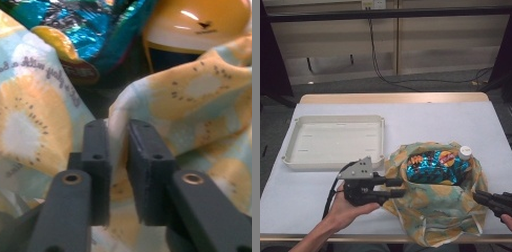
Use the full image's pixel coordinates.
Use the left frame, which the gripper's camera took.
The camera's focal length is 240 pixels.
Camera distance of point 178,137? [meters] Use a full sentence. The scene depth at point 178,137 is 0.131 metres.
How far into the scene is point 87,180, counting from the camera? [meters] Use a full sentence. Relative to the camera, point 87,180 sits at a depth of 0.068 metres.
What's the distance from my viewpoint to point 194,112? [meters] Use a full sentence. The z-distance from the camera to point 194,112 is 0.122 metres.
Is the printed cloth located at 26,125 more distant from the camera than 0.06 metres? yes
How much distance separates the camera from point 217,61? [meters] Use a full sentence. The photo places point 217,61 at a depth of 0.108 metres.
